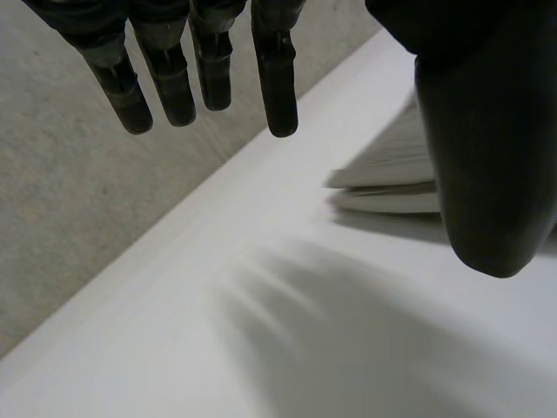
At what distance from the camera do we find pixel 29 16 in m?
0.505

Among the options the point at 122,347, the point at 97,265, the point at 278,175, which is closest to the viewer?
the point at 122,347

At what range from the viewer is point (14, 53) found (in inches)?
19.79

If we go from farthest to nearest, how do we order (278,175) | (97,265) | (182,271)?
(97,265), (278,175), (182,271)

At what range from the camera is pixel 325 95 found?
2.169 ft

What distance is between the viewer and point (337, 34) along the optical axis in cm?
76.4

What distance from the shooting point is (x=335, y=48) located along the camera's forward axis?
0.768 m

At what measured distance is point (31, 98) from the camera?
51.9 centimetres

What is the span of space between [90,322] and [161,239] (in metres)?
0.156

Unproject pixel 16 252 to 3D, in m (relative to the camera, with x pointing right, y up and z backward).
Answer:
(-0.416, -0.065, -0.536)

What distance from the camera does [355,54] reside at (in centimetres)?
76.4

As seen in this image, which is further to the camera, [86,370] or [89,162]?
[89,162]

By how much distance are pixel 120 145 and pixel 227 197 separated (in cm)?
22.3

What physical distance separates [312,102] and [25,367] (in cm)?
62.8

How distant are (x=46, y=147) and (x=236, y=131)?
324mm

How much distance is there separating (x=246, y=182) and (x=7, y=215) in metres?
0.374

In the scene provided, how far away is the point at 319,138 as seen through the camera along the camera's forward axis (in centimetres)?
50.6

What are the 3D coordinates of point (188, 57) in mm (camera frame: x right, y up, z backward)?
(-166, 281, -621)

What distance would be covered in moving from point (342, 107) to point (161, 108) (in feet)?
1.041

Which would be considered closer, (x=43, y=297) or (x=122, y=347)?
(x=122, y=347)

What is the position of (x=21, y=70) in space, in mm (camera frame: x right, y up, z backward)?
(-388, 212, -509)

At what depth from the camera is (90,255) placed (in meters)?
0.586

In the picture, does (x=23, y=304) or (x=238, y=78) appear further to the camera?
(x=238, y=78)
